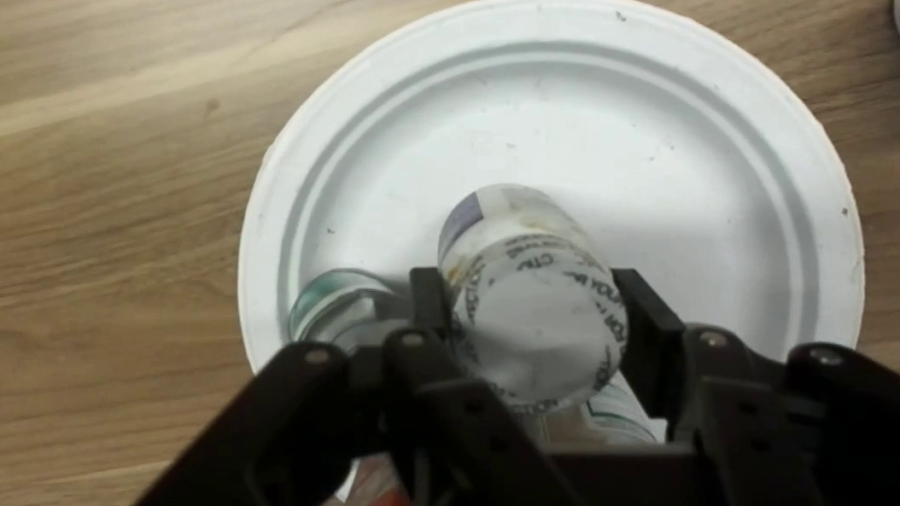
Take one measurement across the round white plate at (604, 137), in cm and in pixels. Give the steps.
Physical size ≈ 19.8 cm
Opposite edges: (255, 183), (846, 171)
Size in the image = √((846 − 255)² + (183 − 171)²) = 591 px
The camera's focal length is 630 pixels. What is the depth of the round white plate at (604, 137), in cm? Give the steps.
Distance = focal length × physical size / size in the image = 630 × 19.8 / 591 = 21.1 cm
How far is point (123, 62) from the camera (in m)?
0.25
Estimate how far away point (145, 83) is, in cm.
24.6
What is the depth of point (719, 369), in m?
0.11
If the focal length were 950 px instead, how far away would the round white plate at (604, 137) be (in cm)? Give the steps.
Distance = focal length × physical size / size in the image = 950 × 19.8 / 591 = 31.8 cm
